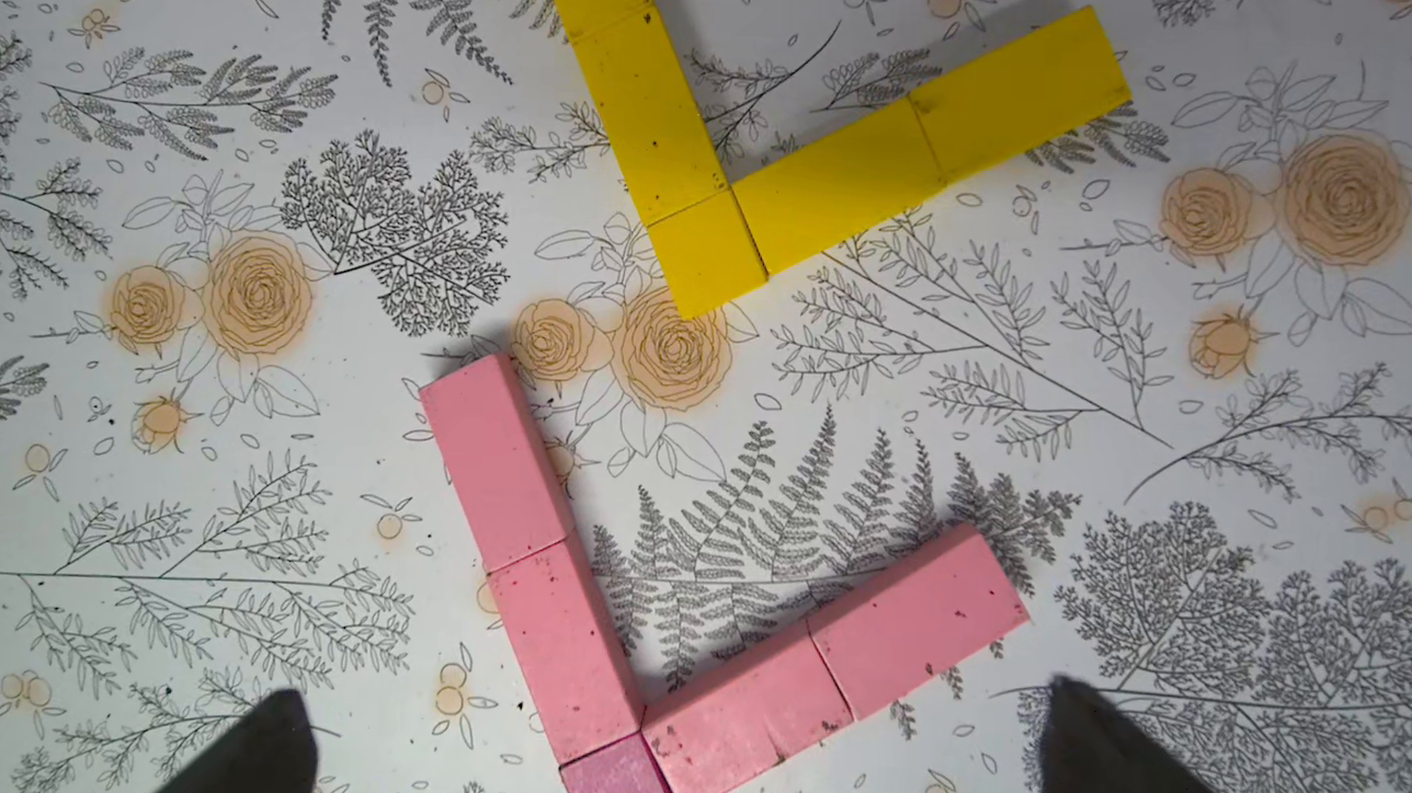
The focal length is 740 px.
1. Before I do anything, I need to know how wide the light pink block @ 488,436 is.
Approx. 32 millimetres
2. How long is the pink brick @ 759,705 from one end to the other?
Approx. 60 millimetres
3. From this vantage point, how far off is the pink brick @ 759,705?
Approx. 231 millimetres
